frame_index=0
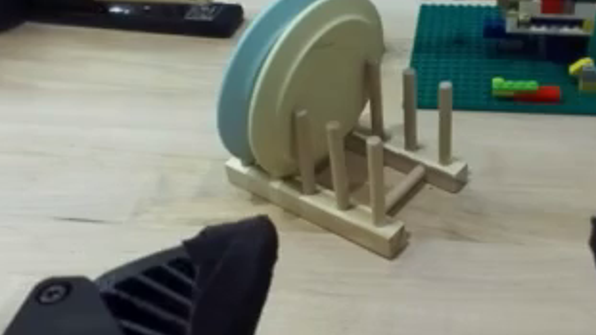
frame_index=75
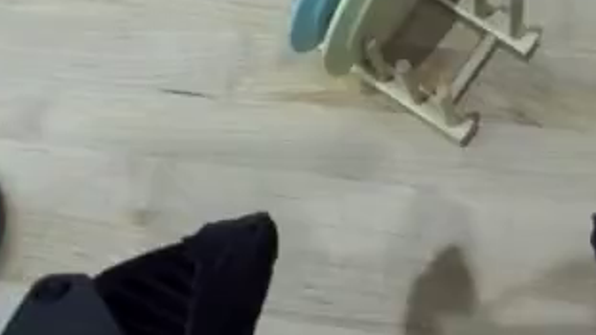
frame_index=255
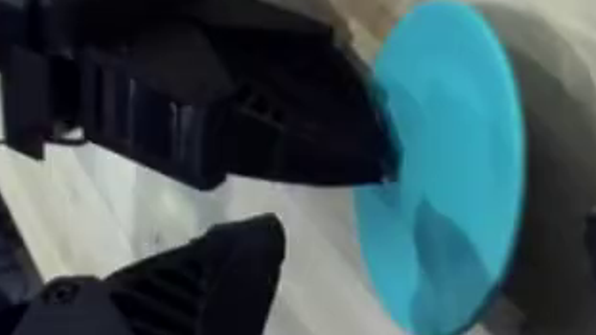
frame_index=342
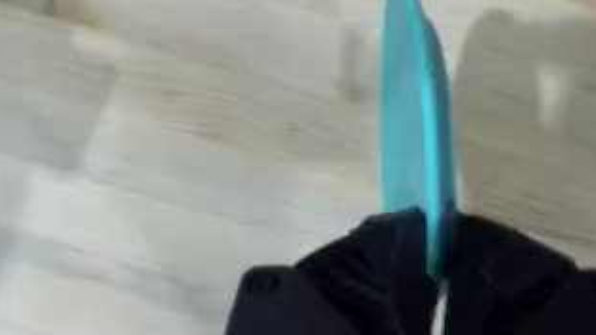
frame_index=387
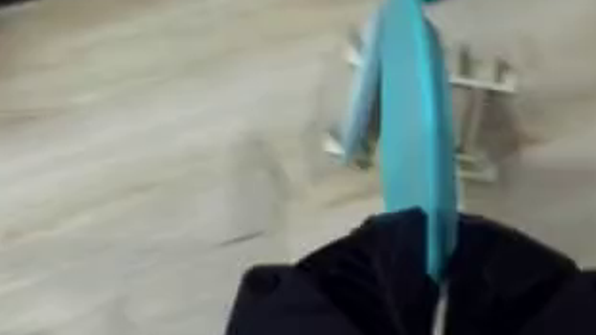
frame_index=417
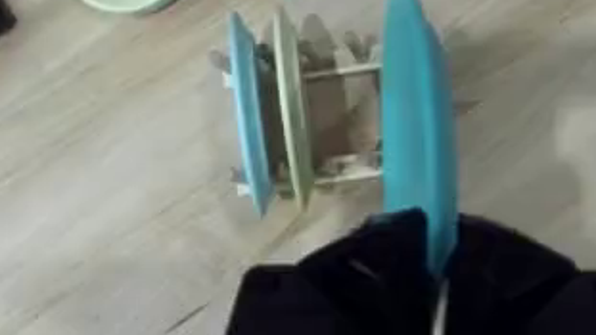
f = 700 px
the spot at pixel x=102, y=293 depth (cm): 48.4
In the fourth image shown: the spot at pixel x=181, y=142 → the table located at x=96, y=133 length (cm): 5.5
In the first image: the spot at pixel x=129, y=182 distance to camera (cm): 47.0
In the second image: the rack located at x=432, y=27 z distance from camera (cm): 44.5
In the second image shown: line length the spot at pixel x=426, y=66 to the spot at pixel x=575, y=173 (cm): 11.6
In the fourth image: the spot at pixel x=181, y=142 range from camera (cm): 45.6
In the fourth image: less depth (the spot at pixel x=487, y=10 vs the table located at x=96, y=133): spot at pixel x=487, y=10
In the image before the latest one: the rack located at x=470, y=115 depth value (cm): 50.1
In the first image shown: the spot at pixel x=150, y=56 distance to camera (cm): 59.6
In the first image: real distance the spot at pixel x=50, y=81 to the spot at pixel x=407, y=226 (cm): 31.9
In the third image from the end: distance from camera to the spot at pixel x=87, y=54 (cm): 46.6
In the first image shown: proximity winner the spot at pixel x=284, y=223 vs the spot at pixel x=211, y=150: spot at pixel x=284, y=223
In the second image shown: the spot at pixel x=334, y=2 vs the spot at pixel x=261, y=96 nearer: spot at pixel x=334, y=2
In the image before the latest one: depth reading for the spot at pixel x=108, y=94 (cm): 57.6
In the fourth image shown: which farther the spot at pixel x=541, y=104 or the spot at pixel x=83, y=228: spot at pixel x=83, y=228
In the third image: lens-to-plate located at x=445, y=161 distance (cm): 23.1
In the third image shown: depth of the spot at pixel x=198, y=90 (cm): 23.4
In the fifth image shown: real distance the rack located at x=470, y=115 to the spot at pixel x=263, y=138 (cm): 15.6
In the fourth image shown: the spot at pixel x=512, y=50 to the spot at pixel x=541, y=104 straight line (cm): 3.6
